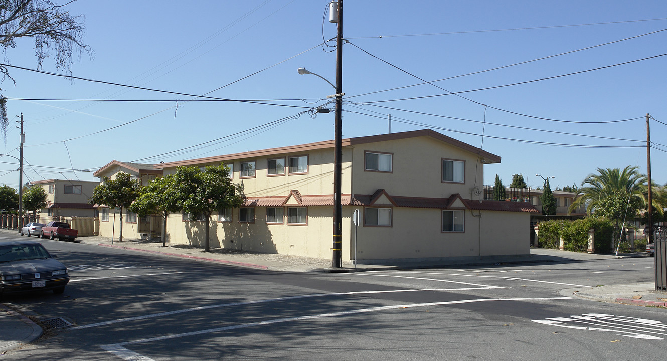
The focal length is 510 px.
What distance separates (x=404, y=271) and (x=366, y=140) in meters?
6.59

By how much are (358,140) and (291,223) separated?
6.74 m

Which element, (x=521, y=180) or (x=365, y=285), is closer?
(x=365, y=285)

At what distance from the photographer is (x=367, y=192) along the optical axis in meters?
25.8

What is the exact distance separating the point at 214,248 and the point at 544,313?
2634 cm

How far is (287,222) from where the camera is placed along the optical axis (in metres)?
28.8

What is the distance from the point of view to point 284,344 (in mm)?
8336

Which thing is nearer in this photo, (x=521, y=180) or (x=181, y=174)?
(x=181, y=174)

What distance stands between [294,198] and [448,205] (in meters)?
8.57

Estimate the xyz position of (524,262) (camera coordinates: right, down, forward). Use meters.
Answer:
(10.95, 4.69, 29.23)

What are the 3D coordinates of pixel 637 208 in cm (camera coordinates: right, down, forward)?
(2375, 217, 3988)

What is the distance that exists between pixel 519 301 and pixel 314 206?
48.7ft

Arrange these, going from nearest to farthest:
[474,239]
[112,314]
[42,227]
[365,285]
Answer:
[112,314], [365,285], [474,239], [42,227]

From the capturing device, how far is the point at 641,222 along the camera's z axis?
4472 cm

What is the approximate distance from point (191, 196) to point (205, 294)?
17.3 meters

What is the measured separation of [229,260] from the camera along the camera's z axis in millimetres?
26297

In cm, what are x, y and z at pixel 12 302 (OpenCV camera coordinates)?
(-827, 314, 1317)

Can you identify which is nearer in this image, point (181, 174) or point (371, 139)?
point (371, 139)

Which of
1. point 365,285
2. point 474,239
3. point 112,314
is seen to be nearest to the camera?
point 112,314

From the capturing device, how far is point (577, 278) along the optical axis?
19703mm

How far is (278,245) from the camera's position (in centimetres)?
2936

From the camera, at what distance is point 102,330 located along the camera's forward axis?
32.2 feet

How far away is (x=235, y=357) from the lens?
7.54m
